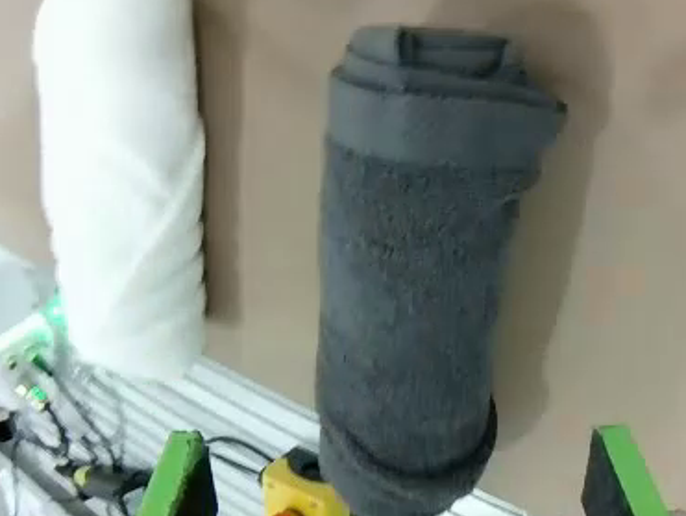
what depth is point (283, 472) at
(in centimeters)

Point (283, 472) sits about 59.2 cm away.

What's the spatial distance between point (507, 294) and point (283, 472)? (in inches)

Close to 14.9 in.

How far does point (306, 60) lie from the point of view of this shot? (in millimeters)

About 311 mm.

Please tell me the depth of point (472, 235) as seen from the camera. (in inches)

Close to 8.5 in.

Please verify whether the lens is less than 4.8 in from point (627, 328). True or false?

False.

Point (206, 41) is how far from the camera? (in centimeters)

Maybe 34.3 cm.

